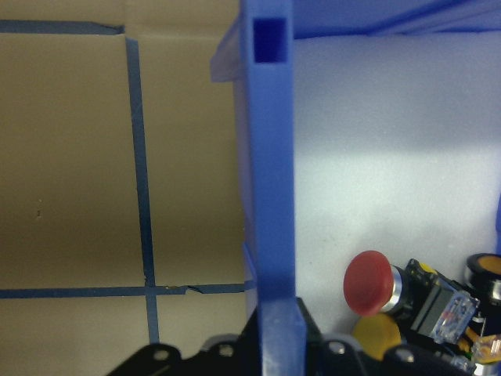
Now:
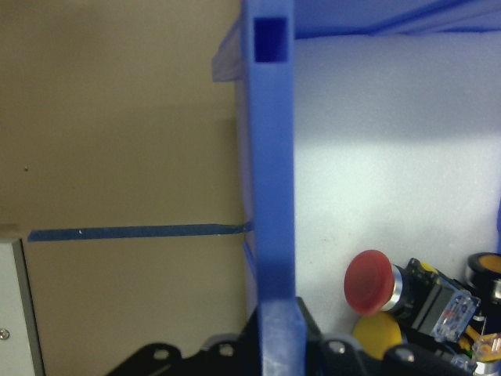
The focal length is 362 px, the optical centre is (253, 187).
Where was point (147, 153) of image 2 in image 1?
out of view
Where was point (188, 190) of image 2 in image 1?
out of view
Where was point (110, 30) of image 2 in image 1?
out of view
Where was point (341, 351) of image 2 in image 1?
on the gripper
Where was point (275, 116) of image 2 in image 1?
moved
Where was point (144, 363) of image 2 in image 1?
on the gripper
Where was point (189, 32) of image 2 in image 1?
out of view
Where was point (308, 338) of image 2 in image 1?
on the gripper
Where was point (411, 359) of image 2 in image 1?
on the gripper
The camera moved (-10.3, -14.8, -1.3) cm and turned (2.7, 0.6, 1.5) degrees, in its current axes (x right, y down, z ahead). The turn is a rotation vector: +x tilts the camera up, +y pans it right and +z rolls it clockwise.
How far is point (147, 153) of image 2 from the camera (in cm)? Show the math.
Match in image 1: out of view, so can't triangulate
Depth ~ 29.5 cm
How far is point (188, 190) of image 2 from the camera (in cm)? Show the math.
Match in image 1: out of view, so can't triangulate
Depth ~ 30.4 cm
